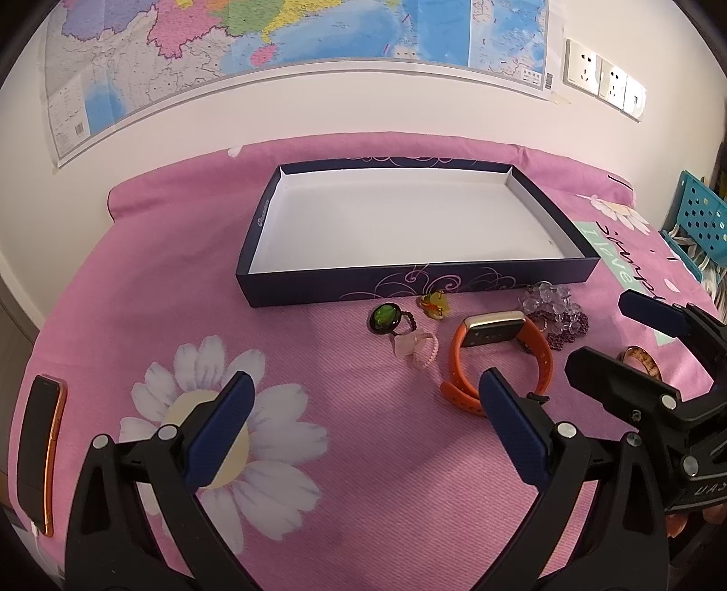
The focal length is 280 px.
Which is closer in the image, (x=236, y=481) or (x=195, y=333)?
(x=236, y=481)

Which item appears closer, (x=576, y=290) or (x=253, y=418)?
(x=253, y=418)

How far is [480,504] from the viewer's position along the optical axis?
3.96 inches

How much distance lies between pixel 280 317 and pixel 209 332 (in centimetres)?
5.4

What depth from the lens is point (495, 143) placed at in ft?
1.160

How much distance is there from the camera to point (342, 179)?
0.303 meters

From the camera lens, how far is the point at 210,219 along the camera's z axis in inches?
11.09

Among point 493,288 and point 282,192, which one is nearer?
point 493,288

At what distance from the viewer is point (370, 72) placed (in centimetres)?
28.4

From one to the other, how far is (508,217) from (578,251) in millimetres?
87

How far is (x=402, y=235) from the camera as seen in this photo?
242 millimetres

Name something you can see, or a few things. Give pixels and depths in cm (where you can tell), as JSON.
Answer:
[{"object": "yellow charm", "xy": [433, 304], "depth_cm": 17.9}, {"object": "shallow dark-blue box", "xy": [422, 283], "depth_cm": 18.6}, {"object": "teal perforated basket", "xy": [700, 218]}, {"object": "orange watch", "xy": [495, 350], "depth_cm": 16.4}, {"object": "pink ring", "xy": [418, 348]}, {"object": "green-stone ring", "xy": [386, 317]}]

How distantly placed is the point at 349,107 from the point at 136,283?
0.337 m

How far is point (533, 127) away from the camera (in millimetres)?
335

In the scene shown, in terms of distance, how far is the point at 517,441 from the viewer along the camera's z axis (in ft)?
0.242

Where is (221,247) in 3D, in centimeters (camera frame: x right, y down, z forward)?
(-13.8, -4.4, 24.1)

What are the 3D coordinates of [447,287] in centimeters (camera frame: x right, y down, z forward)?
(5.8, -0.5, 19.1)

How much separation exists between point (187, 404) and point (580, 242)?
344 mm
